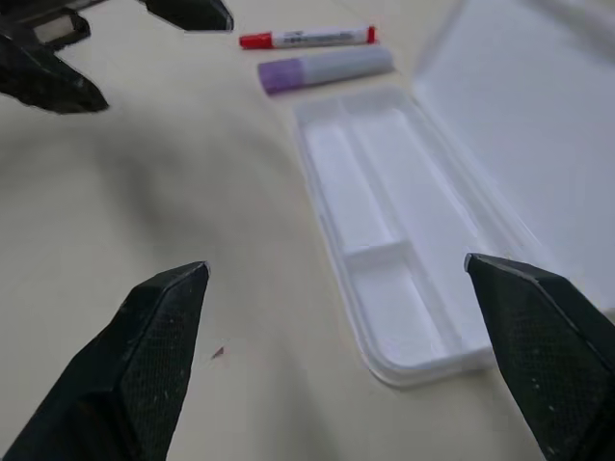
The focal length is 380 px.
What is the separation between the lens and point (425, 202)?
9.17 inches

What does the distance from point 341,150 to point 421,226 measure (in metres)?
0.079

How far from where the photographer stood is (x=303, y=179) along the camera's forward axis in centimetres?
24.3

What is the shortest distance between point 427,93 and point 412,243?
0.137 meters

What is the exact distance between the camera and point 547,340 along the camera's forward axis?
69mm

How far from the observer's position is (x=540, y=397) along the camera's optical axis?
0.235 feet

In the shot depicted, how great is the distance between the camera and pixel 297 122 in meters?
0.285

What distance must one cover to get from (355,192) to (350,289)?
7.1cm

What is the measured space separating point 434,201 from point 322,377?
127mm

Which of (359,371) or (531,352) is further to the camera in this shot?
(359,371)

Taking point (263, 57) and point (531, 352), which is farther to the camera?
point (263, 57)

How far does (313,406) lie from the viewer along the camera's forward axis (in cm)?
16.2

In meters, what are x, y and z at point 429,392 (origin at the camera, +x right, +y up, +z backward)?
(0.054, -0.071, -0.166)

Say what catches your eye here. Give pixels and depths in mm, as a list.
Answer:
- red marker (307, 39): 355 mm
- lilac marker (325, 70): 307 mm

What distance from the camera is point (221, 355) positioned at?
0.176m

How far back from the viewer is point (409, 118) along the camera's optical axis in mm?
284

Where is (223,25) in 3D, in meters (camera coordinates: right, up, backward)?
(-0.040, 0.097, -0.178)
